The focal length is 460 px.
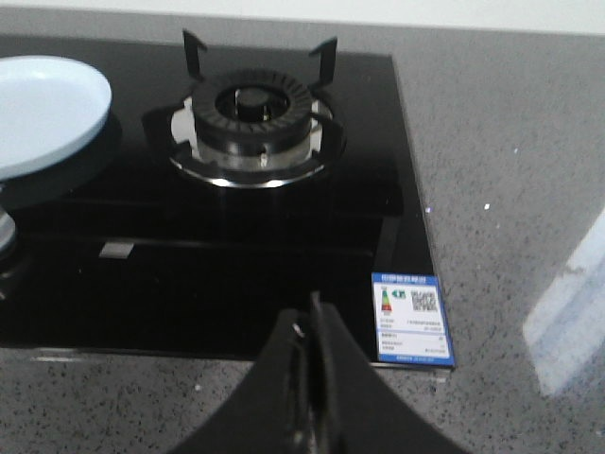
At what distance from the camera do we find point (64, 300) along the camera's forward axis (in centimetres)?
30.5

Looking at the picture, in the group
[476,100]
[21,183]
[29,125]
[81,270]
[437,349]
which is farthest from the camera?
[476,100]

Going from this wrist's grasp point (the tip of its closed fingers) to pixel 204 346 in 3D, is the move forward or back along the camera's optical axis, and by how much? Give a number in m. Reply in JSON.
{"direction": "forward", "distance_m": 0.169}

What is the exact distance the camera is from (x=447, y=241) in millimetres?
362

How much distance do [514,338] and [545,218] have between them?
0.128 meters

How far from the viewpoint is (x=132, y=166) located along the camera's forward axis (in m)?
0.399

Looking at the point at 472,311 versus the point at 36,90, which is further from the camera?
the point at 36,90

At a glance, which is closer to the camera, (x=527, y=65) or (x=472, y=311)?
(x=472, y=311)

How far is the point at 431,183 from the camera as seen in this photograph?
408mm

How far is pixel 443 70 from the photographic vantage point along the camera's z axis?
1.821 feet

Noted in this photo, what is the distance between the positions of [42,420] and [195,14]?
21.26 inches

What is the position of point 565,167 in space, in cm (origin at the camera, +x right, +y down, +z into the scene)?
(24.6, -4.5, 43.4)

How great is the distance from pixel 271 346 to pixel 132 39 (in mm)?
581

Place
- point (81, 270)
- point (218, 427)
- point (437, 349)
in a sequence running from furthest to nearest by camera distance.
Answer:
point (81, 270)
point (437, 349)
point (218, 427)

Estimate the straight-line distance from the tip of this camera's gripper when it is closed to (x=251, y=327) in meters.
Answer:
0.185

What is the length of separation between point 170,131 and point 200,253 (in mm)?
146

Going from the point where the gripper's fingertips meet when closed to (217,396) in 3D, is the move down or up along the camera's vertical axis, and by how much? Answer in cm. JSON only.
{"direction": "down", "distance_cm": 7.2}

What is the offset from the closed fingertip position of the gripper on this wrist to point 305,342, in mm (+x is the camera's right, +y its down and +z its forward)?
(-2, -6, -21)

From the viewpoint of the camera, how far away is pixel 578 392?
281mm

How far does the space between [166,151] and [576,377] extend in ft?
1.143

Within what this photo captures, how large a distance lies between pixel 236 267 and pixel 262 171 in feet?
0.314

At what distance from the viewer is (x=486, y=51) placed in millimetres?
594

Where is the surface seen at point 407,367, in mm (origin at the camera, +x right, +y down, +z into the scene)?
(65, 91, 281)

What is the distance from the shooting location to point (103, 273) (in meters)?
0.320

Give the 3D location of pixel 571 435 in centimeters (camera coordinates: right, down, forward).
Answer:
(15.3, 12.3, 26.3)

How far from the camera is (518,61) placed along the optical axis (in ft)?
1.907

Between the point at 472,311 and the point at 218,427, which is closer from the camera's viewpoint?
the point at 218,427
